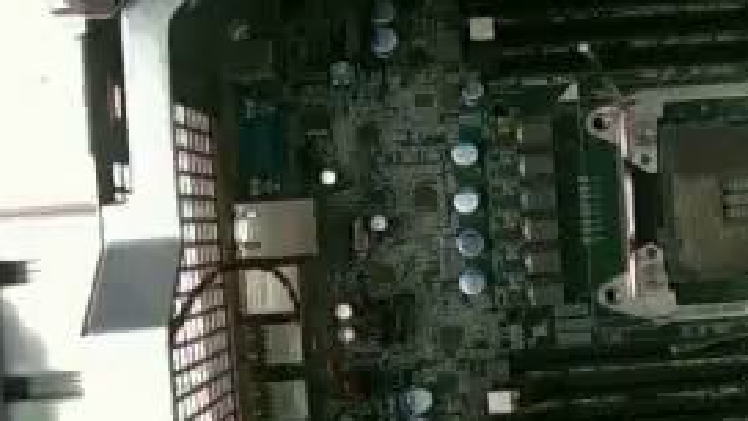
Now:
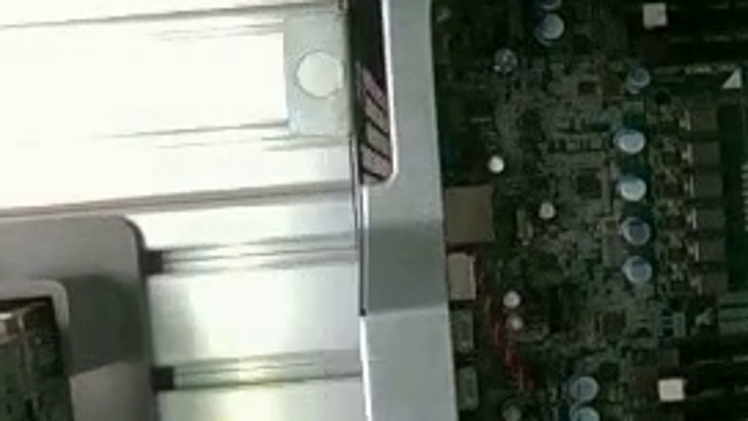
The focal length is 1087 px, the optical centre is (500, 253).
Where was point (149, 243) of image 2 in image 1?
[1, 255]
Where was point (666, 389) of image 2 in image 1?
[497, 401]
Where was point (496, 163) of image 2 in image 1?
[328, 176]
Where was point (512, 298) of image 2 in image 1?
[345, 310]
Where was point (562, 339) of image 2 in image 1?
[400, 351]
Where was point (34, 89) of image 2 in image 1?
out of view
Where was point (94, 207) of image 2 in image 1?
out of view
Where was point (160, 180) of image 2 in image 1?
[8, 192]
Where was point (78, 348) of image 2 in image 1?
out of view
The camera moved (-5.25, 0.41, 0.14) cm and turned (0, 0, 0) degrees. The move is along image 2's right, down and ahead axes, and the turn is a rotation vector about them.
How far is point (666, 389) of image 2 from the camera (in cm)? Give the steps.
In image 1: (497, 401)
Lens distortion: small
With the camera's turn undone = (497, 401) rotated by (0, 0, 0) degrees = (497, 401)
Parallax in x = 497 - 666 = -169 px
Pixels from centre = 497 - 500 = -3 px
Depth = (focal length * move right - pixels from centre * move ahead) / parallax = (1087 * (-5.25) - (-3) * 0.14) / (-169) = (-5706.75 - (-0.42)) / (-169) = -5706.33 / (-169) = 33.8 cm
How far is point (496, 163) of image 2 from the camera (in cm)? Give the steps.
In image 1: (328, 176)
Lens distortion: small
With the camera's turn undone = (328, 176) rotated by (0, 0, 0) degrees = (328, 176)
Parallax in x = 328 - 496 = -168 px
Pixels from centre = 328 - 500 = -172 px
Depth = (focal length * move right - pixels from centre * move ahead) / parallax = (1087 * (-5.25) - (-172) * 0.14) / (-168) = (-5706.75 - (-24.08)) / (-168) = -5682.67 / (-168) = 33.8 cm
